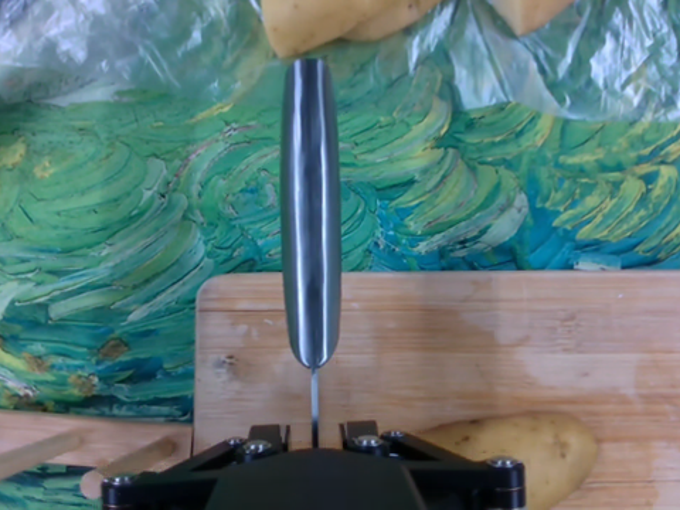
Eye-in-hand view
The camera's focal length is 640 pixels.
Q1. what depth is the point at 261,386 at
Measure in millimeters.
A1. 293 millimeters

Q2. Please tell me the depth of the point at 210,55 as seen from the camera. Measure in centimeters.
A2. 32.7 centimeters

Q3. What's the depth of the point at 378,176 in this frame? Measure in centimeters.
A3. 32.4 centimeters

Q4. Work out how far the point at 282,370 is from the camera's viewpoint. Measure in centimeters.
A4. 29.4 centimeters

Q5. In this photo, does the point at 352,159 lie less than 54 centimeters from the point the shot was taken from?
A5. Yes

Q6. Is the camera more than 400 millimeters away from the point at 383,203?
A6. No

